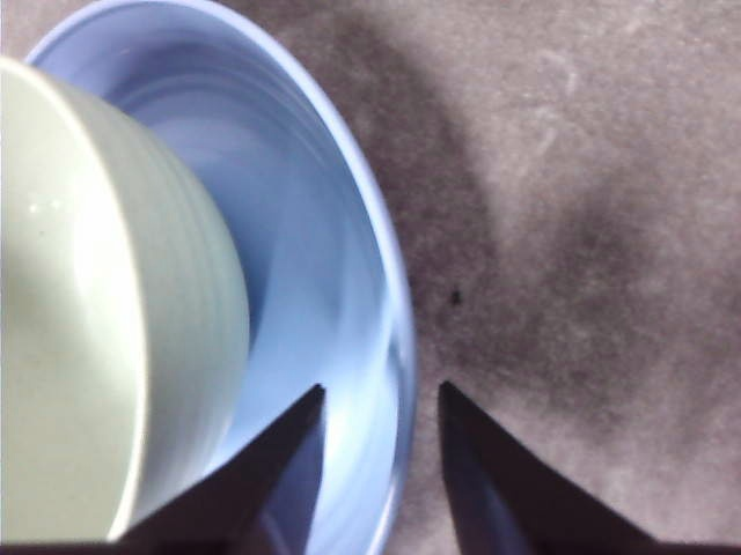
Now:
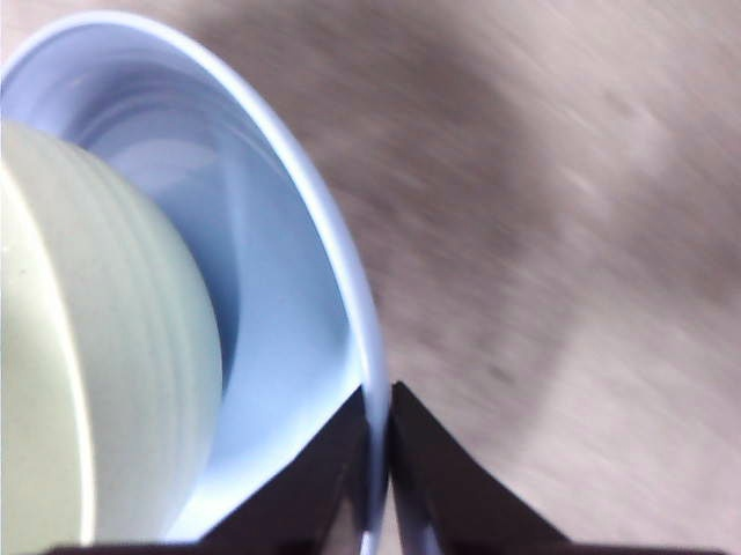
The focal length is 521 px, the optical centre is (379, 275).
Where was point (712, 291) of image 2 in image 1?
[703, 182]
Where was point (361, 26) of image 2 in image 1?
out of view
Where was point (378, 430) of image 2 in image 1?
moved
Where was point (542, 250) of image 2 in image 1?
[504, 147]
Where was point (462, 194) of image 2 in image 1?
[416, 88]
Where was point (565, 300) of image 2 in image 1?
[530, 205]
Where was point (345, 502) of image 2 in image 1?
on the gripper
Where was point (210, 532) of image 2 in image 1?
on the gripper
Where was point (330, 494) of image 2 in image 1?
on the gripper
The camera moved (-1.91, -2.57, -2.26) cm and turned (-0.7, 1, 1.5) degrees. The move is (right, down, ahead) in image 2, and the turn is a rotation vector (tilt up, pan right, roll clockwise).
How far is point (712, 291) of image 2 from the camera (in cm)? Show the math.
Match in image 1: (703, 182)
Lens distortion: small
With the camera's turn undone = (703, 182) rotated by (0.7, -1, -1.5) degrees = (689, 168)
Disparity in y = 168 − 291 = -123 px
Pixels from centre = 168 − 275 = -107 px
Depth = (focal length × move down − pixels from centre × move ahead) / disparity = (521 × (-2.57) − (-107) × (-2.26)) / (-123) = (-1338.97 − 241.82) / (-123) = -1580.79 / (-123) = 12.9 cm
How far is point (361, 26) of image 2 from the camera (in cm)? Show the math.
Match in image 1: out of view, so can't triangulate
Depth ≈ 16.7 cm
